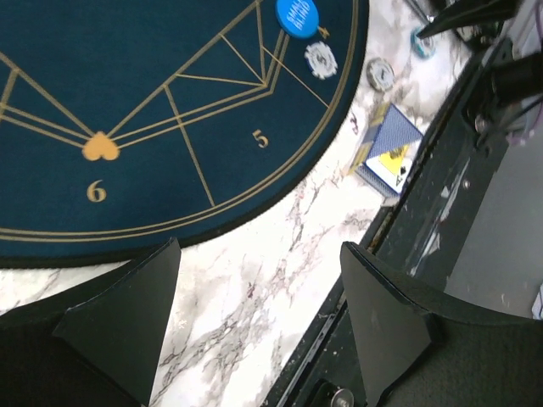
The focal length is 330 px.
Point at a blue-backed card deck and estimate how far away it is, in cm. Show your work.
Position in the image: (391, 142)
Edges: (372, 186), (405, 116)
Size in pixels = sqrt((405 - 372)**2 + (186 - 116)**2) = 77 px
Real size ~ 9.4 cm
Depth = focal length * real size / size in pixels = 330 * 9.4 / 77 = 40.3 cm
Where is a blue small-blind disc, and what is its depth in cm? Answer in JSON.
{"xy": [297, 14], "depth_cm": 33.8}
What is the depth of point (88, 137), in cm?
24.7
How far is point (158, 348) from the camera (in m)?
0.123
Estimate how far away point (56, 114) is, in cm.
23.8
